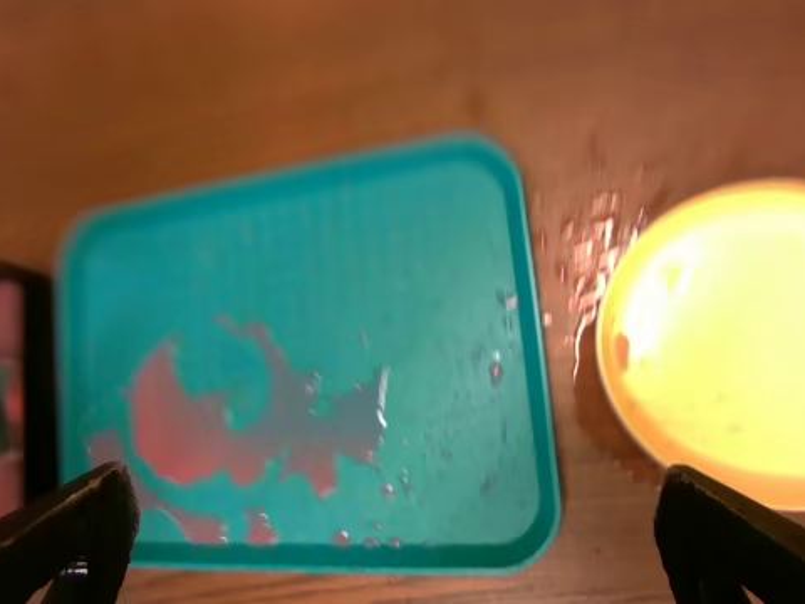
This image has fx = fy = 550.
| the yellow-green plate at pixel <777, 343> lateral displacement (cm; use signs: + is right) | +23.7 |
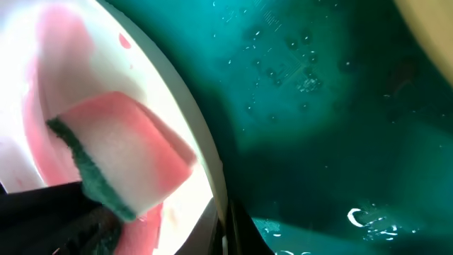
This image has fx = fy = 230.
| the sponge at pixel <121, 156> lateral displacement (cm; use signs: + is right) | -4.0 |
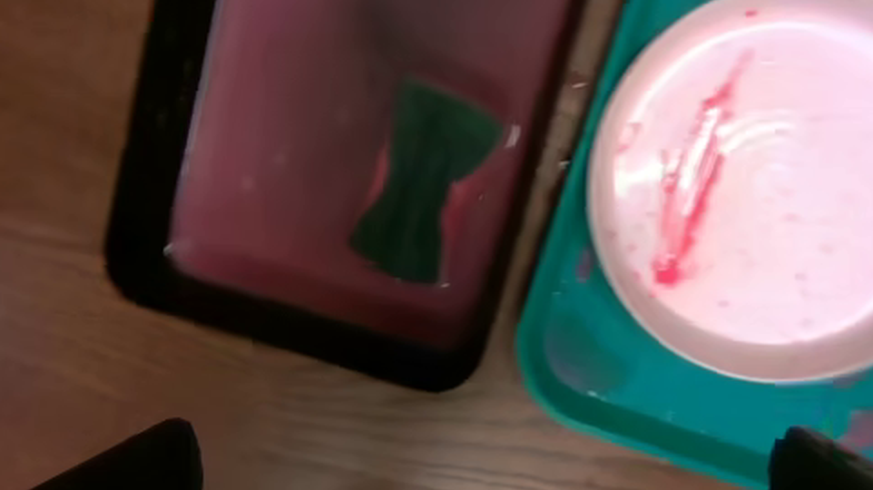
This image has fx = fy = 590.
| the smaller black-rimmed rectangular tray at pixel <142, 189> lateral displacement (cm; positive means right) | -16.7 |
